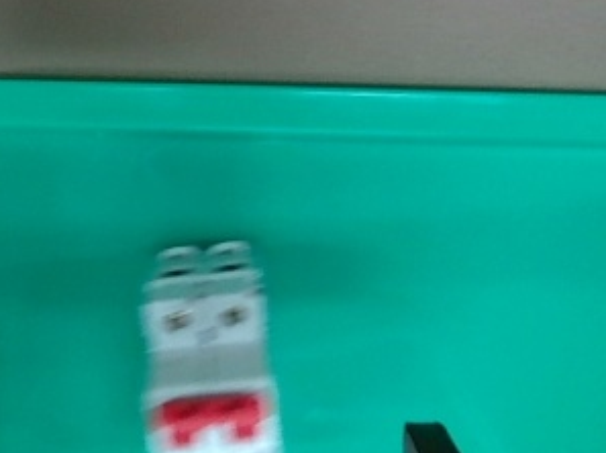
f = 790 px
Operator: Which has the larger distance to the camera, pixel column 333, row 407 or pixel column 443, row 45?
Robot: Pixel column 333, row 407.
